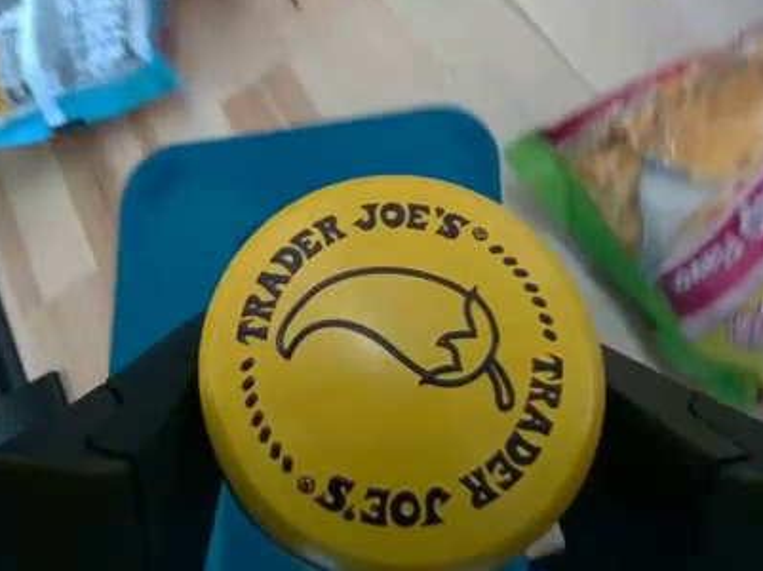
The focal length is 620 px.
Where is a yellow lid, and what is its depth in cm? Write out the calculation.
Position in the image: (404, 377)
Opposite edges: (200, 373), (602, 373)
Span in the image = 602 - 200 = 402 px
True span ~ 4.7 cm
Distance = focal length * true span / span in the image = 620 * 4.7 / 402 = 7.2 cm
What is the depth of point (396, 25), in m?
0.277
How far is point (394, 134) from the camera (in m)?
0.258
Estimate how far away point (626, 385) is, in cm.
7.5
